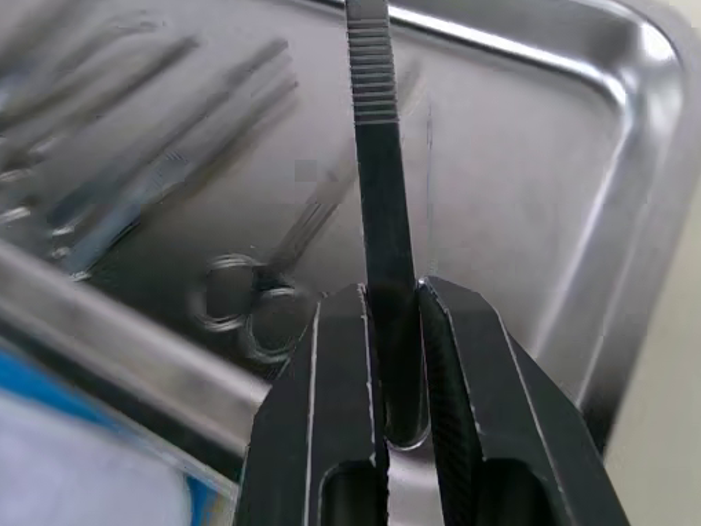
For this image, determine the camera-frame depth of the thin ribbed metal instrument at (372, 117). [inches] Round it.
about 4 inches
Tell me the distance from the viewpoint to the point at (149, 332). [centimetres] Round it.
about 18 centimetres
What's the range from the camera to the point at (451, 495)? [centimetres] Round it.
about 7 centimetres
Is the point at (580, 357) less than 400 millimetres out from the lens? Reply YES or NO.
YES
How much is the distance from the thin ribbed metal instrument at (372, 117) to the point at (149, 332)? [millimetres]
about 121 millimetres
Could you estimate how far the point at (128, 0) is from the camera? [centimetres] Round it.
about 26 centimetres
